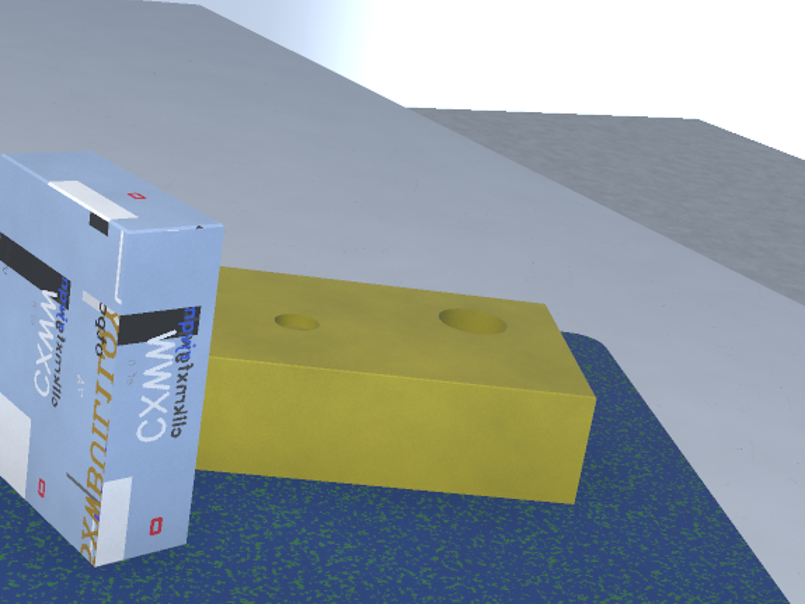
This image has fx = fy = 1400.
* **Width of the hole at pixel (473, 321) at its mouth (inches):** 1
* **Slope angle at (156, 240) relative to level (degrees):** 90
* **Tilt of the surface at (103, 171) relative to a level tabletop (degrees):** 0
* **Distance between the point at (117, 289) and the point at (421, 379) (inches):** 6
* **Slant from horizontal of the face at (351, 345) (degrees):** 0
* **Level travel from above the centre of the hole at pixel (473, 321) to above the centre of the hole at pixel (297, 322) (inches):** 3
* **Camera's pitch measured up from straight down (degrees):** 71
